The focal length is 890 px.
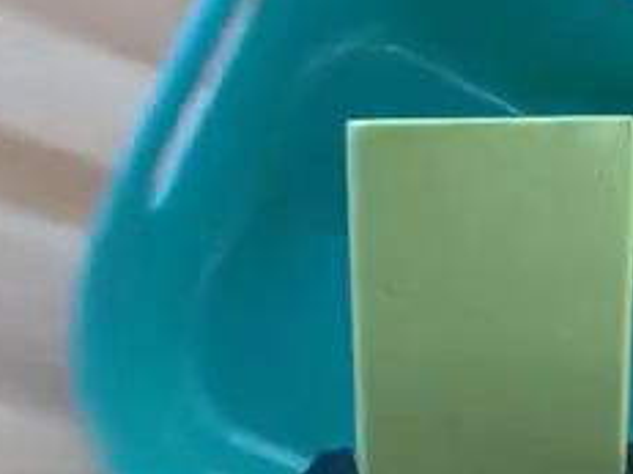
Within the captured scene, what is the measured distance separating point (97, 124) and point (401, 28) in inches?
3.15

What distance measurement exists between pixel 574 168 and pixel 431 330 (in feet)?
0.071

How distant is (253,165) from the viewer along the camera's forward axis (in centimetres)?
22.4

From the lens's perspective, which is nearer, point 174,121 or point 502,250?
point 502,250

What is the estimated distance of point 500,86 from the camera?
0.237m

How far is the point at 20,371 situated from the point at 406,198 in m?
0.147

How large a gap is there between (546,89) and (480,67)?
18 millimetres

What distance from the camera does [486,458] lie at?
3.59 inches

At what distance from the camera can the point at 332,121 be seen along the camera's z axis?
232 mm

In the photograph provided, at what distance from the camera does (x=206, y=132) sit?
19.3cm

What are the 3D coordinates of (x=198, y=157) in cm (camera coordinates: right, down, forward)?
(-2.4, -1.6, 19.4)

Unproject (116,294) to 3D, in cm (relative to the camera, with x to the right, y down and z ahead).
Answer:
(-3.2, 1.0, 14.6)

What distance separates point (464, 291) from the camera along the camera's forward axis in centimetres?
9.0

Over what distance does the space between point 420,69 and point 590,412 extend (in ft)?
0.526

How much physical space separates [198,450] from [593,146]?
0.475 feet

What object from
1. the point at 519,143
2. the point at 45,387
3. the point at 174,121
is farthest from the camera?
the point at 45,387

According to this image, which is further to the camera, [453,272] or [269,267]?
[269,267]

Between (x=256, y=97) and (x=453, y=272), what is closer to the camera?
(x=453, y=272)

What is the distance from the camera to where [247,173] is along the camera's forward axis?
22.3cm

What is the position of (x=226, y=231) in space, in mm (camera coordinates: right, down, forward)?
(-22, -1, 221)

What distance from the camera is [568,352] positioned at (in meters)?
0.090

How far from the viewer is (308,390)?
218mm

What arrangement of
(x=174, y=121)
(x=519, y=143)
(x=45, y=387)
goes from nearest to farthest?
(x=519, y=143)
(x=174, y=121)
(x=45, y=387)
